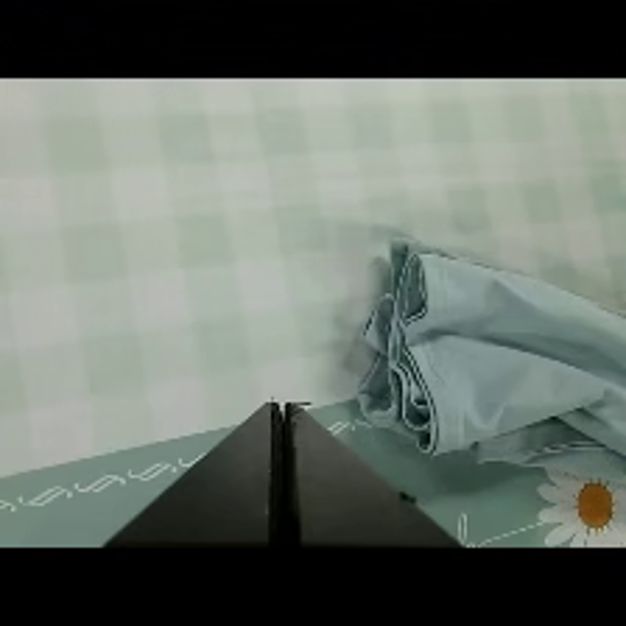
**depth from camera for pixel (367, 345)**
Looks like 52.6 cm.

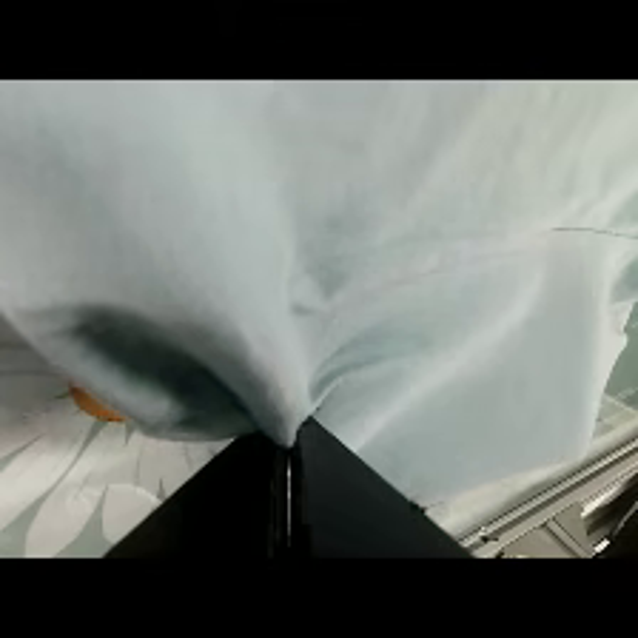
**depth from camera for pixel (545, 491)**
Looks like 40.8 cm.

